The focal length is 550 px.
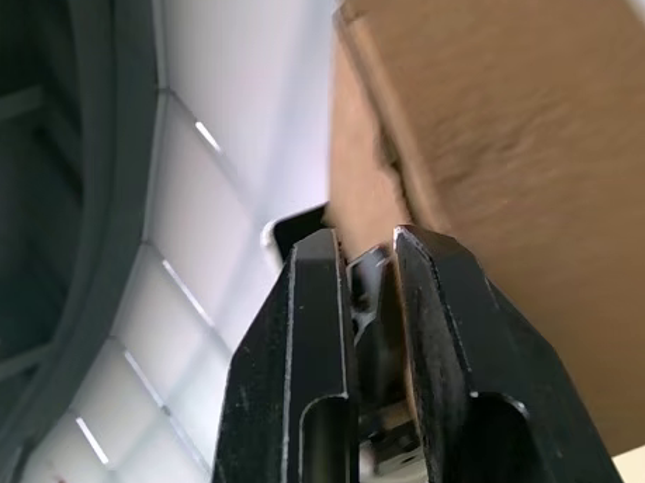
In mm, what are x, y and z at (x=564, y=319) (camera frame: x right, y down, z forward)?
(42, 14, 97)

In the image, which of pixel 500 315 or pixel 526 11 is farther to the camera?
pixel 526 11

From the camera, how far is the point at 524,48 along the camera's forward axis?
11.5 cm

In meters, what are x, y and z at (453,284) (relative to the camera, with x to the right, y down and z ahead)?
(0.018, 0.006, 0.074)

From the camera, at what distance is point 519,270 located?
0.098 metres

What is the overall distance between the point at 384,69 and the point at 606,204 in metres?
0.051

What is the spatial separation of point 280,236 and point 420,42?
0.304 feet

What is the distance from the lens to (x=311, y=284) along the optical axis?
76 millimetres

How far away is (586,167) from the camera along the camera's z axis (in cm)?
10.8

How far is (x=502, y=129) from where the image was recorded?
4.27 inches

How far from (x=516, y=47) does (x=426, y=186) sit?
0.040 meters

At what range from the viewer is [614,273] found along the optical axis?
0.330 feet

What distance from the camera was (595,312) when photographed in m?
0.098

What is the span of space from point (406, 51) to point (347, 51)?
0.012 metres

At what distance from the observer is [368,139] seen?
0.369ft

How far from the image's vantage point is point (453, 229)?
0.100m

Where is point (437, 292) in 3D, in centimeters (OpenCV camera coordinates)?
(1.5, 0.7, 7.3)

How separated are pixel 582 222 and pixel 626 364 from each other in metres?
0.026

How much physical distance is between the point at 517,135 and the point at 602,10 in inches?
1.64

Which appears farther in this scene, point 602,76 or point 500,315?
point 602,76

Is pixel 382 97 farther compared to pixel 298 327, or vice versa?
pixel 382 97
